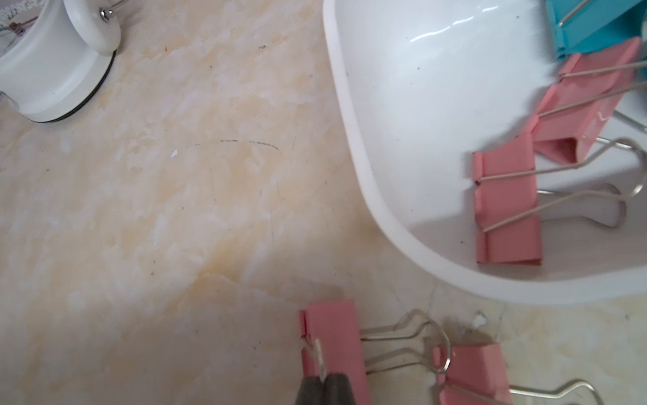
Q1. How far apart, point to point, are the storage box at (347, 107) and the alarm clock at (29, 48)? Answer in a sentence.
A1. The distance of the storage box at (347, 107) from the alarm clock at (29, 48) is about 27.9 cm.

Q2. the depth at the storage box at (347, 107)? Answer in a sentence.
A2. From the lens, the storage box at (347, 107) is about 11.3 cm away.

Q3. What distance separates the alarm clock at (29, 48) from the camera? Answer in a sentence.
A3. In camera coordinates, the alarm clock at (29, 48) has a depth of 23.8 cm.

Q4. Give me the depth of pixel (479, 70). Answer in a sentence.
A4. Pixel (479, 70) sits 17.0 cm from the camera.

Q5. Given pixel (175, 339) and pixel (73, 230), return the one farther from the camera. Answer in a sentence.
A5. As for pixel (175, 339) and pixel (73, 230), the farther away is pixel (73, 230).

